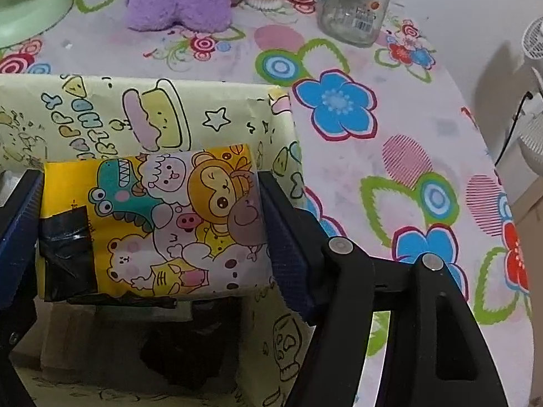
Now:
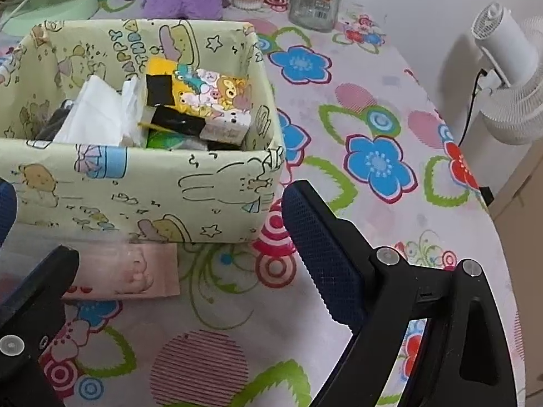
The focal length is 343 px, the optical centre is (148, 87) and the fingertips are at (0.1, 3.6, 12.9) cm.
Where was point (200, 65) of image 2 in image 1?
[191, 148]
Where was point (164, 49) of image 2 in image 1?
[133, 124]
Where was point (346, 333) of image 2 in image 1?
out of view
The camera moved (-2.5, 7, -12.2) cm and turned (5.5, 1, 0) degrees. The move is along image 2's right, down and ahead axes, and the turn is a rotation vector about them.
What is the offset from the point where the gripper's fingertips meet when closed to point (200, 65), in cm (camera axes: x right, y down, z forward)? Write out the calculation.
Match in image 1: (191, 148)
Lens distortion: small
With the camera's turn undone = (191, 148) rotated by (-5.5, -1, 0) degrees = (186, 183)
Shift in y = 183 - 65 = 118 px
Pixels from centre = 183 - 87 = 96 px
Depth = (focal length * move down - pixels from centre * move ahead) / shift = (343 * 7 - 96 * (-12.2)) / 118 = (2401 - (-1171.2)) / 118 = 3572.2 / 118 = 30.3 cm
Right of the camera = (x - centre x) * depth / focal length = (200 - 148) * 30.3 / 343 = 4.6 cm
Down from the camera = (y - centre y) * depth / focal length = (65 - 87) * 30.3 / 343 = -1.9 cm
From the fingertips = (right, down, depth) - fingertips = (4.6, -1.9, 30.3) - (0.1, 3.6, 12.9) = (4.5, -5.5, 17.4) cm
Would the fingertips close on that exact spot? no
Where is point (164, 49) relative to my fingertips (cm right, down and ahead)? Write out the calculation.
Match in image 1: (133, 124)
Lens distortion: small
With the camera's turn undone = (133, 124) rotated by (-5.5, -1, 0) degrees = (127, 158)
Shift in y = 158 - 49 = 109 px
Pixels from centre = 158 - 87 = 71 px
Depth = (focal length * move down - pixels from centre * move ahead) / shift = (343 * 7 - 71 * (-12.2)) / 109 = (2401 - (-866.2)) / 109 = 3267.2 / 109 = 30.0 cm
Right of the camera = (x - centre x) * depth / focal length = (164 - 148) * 30.0 / 343 = 1.4 cm
Down from the camera = (y - centre y) * depth / focal length = (49 - 87) * 30.0 / 343 = -3.3 cm
From the fingertips = (right, down, depth) - fingertips = (1.4, -3.3, 30.0) - (0.1, 3.6, 12.9) = (1.3, -6.9, 17.1) cm
Would the fingertips close on that exact spot? no
